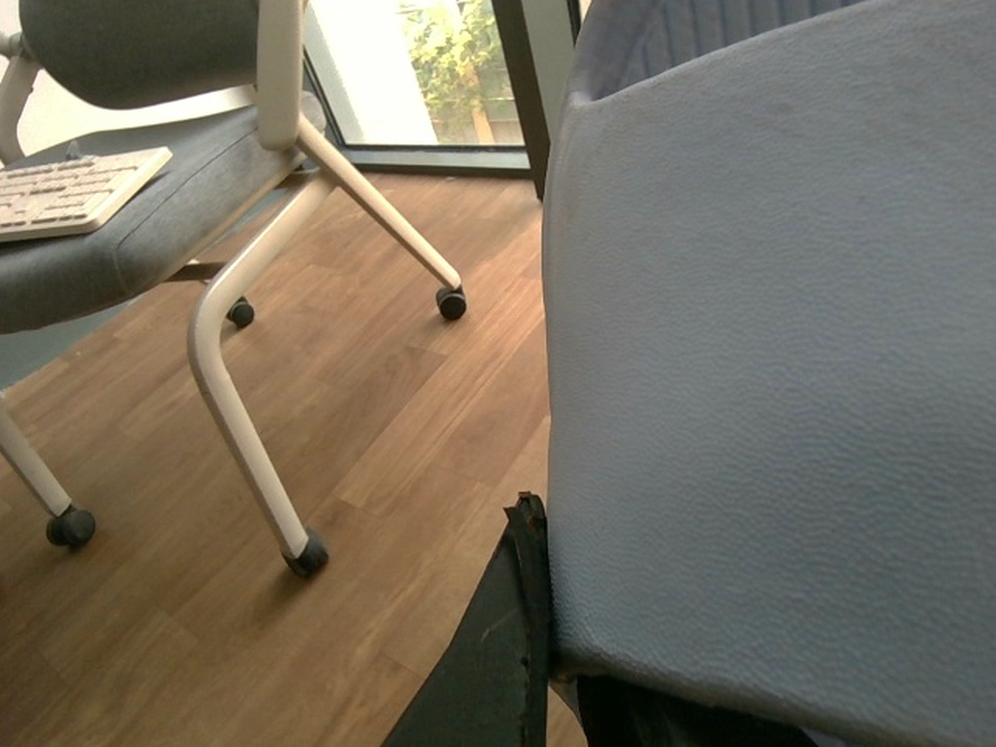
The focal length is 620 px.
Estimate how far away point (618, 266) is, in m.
0.076
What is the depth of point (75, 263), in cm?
58.3
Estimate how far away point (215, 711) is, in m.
0.706
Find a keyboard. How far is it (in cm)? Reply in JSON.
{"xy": [64, 198], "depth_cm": 64.4}
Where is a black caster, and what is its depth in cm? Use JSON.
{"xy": [70, 529], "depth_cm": 93.2}
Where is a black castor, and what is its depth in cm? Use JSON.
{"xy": [452, 302], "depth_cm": 111.2}
